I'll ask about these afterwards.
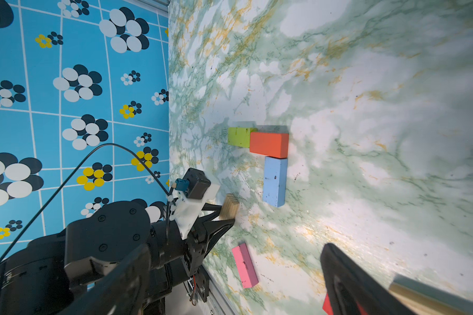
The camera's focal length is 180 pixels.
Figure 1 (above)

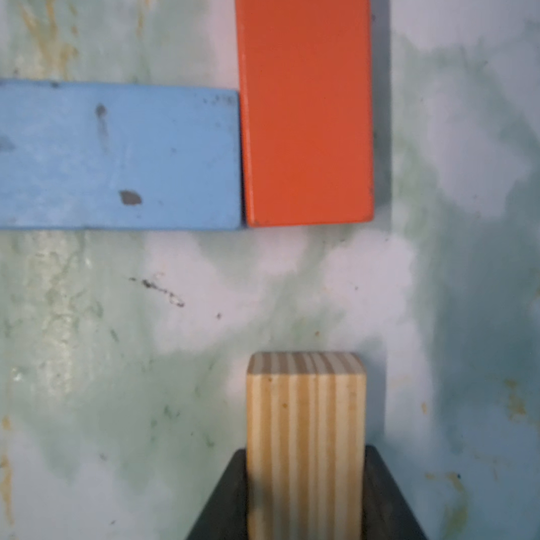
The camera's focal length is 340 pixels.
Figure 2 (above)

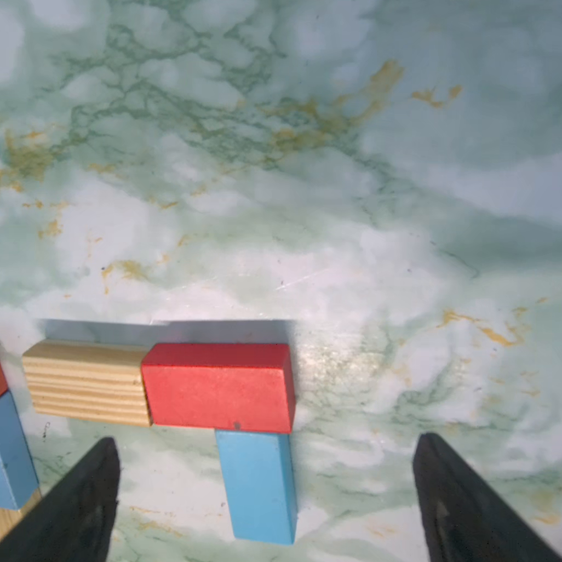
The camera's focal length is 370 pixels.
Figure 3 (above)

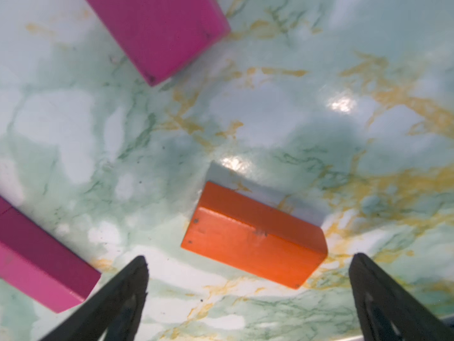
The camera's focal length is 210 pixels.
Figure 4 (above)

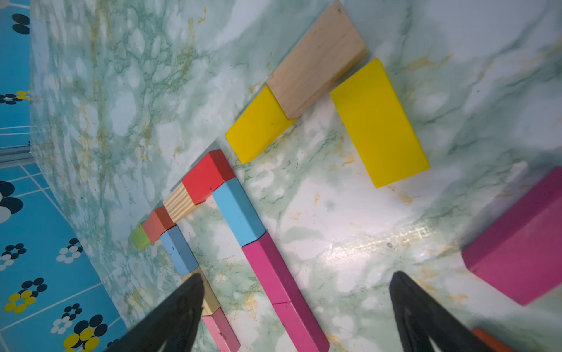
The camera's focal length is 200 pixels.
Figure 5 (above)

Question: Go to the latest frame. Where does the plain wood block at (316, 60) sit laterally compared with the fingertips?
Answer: right by 1.3 centimetres

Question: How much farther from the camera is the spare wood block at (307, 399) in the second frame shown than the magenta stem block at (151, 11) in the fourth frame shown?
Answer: 2.2 centimetres

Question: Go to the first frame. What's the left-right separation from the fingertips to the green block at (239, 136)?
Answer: right by 1.2 centimetres

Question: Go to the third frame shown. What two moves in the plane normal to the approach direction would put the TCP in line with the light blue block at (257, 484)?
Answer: left by 0.1 centimetres and down by 6.5 centimetres

